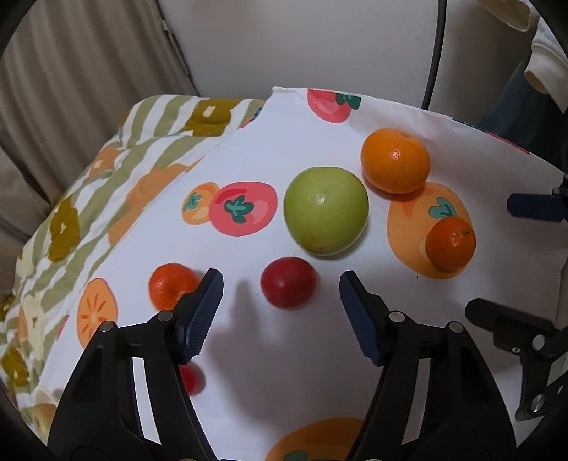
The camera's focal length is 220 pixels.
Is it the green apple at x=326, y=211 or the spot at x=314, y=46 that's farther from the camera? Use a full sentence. When the green apple at x=326, y=211 and the spot at x=314, y=46 are compared by camera distance, the farther is the spot at x=314, y=46.
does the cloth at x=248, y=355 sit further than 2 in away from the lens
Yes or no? Yes
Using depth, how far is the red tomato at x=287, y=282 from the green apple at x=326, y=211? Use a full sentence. From the red tomato at x=287, y=282 to the green apple at x=326, y=211 it is 1.7 in.
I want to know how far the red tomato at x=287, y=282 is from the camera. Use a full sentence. From the lens, the red tomato at x=287, y=282 is about 4.6 in away.
